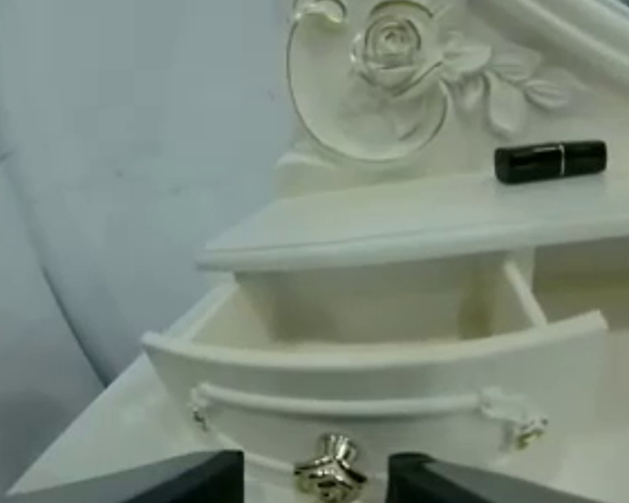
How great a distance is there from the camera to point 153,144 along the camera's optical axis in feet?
1.15

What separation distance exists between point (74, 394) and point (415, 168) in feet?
2.19

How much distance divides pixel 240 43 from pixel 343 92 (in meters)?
0.12

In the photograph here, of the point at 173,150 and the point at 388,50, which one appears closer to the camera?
the point at 388,50

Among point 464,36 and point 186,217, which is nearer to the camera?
point 464,36

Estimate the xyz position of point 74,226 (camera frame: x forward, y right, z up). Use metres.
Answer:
(0.439, -0.352, 0.042)

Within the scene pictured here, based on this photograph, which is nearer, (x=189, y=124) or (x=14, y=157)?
(x=189, y=124)

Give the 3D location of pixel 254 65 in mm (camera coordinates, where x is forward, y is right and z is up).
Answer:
(291, -55, 171)

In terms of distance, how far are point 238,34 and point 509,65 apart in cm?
23.0

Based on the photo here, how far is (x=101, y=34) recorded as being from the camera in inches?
12.48

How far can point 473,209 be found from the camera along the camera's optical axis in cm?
15.4

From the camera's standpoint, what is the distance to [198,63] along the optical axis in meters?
0.30

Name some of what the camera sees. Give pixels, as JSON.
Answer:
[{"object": "brass knob", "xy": [330, 472]}]

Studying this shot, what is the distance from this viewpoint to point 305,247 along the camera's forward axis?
0.15 metres

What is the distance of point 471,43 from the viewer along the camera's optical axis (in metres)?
0.20

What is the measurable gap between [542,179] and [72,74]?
0.50m

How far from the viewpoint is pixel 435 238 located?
0.441 feet

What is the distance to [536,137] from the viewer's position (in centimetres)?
21.5
